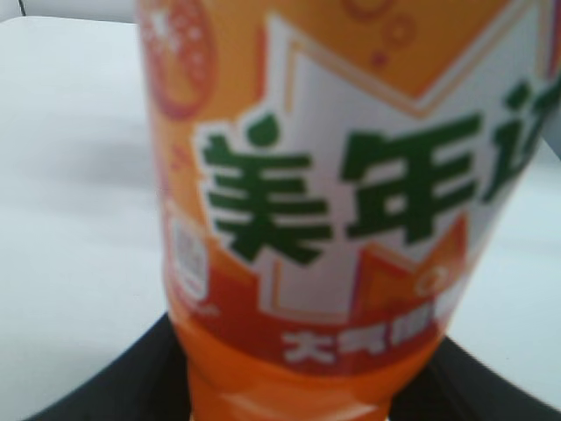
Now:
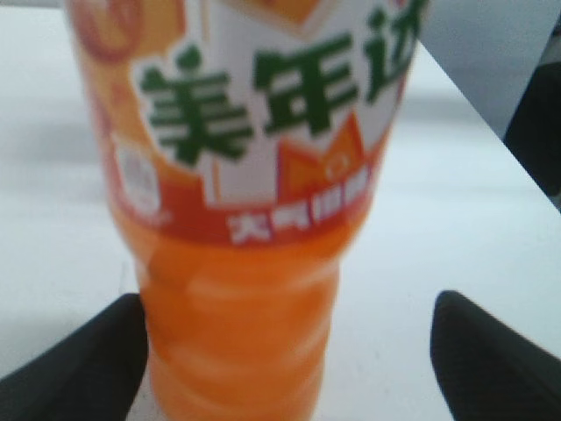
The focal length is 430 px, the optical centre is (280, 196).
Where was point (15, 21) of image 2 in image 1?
[72, 28]
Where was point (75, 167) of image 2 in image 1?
[119, 179]
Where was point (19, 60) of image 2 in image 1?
[73, 67]
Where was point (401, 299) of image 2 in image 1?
hidden
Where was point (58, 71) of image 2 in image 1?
[109, 80]
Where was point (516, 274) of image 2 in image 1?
out of view
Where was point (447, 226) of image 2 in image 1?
[506, 266]
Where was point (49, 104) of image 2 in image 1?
[98, 114]
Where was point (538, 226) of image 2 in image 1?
out of view
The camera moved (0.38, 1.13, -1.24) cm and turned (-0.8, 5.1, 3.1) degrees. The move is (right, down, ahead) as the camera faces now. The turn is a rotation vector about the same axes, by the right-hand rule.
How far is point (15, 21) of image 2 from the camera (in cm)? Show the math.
Match in image 1: (72, 28)
Lens distortion: small
Corrected for the turn = (72, 28) rotated by (0.8, -5.1, -3.1) degrees = (11, 26)
Disparity in y = 26 - 21 = 5 px, too small to triangulate
Depth by eye ≈ 51.7 cm
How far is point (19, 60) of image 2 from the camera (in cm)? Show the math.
Match in image 1: (73, 67)
Lens distortion: small
Corrected for the turn = (73, 67) rotated by (0.8, -5.1, -3.1) degrees = (15, 67)
Disparity in y = 67 - 60 = 7 px, too small to triangulate
Depth by eye ≈ 43.3 cm
